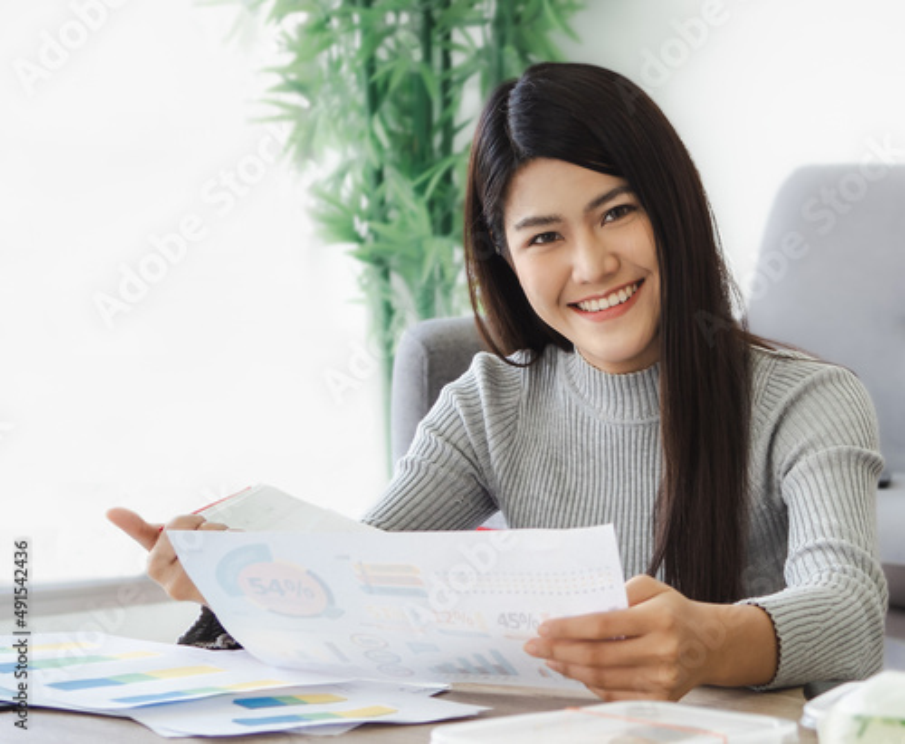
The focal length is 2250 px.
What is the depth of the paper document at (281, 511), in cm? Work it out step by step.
Endpoints: (205, 520), (364, 524)
Physical size ≈ 10.3 cm
Apparent size = sqrt((364 - 205)^2 + (524 - 520)^2) = 159 px
Distance = focal length * physical size / apparent size = 2250 * 10.3 / 159 = 145.8 cm
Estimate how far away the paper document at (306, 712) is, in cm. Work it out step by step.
Endpoints: (148, 728), (484, 707)
Physical size ≈ 19.3 cm
Apparent size = sqrt((484 - 148)^2 + (728 - 707)^2) = 337 px
Distance = focal length * physical size / apparent size = 2250 * 19.3 / 337 = 128.9 cm
